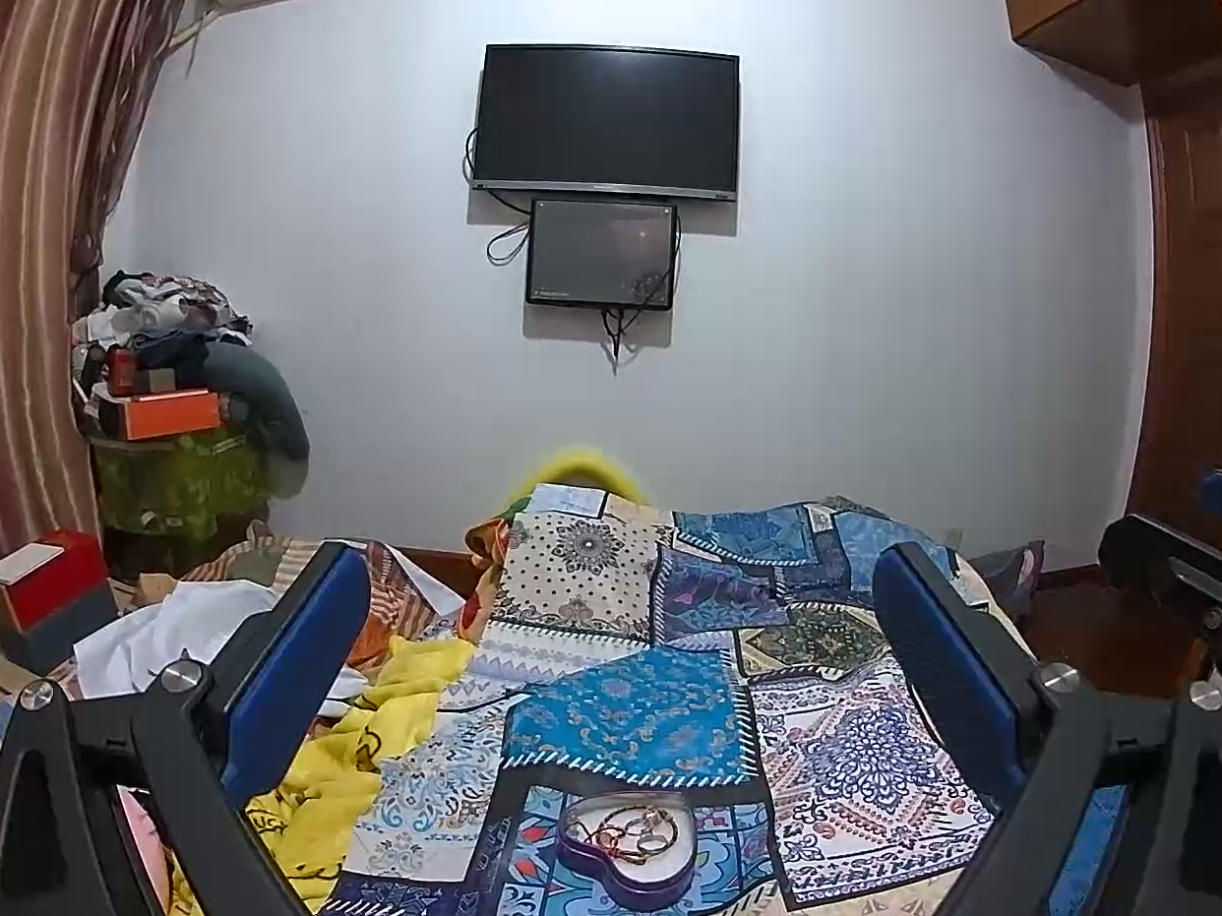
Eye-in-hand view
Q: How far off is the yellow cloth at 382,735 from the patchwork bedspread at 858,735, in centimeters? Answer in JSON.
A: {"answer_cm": 46.0}
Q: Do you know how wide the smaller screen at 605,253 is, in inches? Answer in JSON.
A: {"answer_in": 15.5}
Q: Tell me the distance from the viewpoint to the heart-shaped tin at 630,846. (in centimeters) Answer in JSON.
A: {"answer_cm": 32.6}
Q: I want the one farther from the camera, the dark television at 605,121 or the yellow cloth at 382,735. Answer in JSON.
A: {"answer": "dark television"}
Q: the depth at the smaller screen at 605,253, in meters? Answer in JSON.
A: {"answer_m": 1.617}
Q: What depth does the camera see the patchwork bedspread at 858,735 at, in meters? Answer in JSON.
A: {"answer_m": 0.415}
